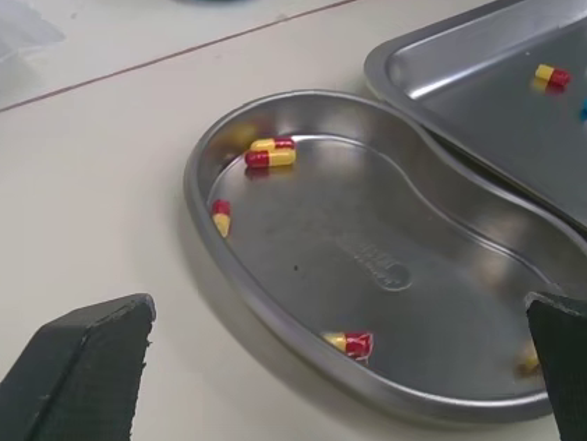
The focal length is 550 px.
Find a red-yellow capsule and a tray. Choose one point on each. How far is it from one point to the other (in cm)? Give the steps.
Red-yellow capsule: at (222, 205), depth ≈ 22.4 cm
Tray: at (377, 236), depth ≈ 22.5 cm
Gap in the image plane ≈ 6.4 cm
Depth gap = 22.5 - 22.4 = 0.1 cm
Straight-line distance = √(gap in the image plane² + depth gap²) = √(6.4² + 0.1²) = 6.4 cm
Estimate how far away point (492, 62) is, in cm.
33.6
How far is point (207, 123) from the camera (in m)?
0.27
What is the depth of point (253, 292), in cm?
17.4
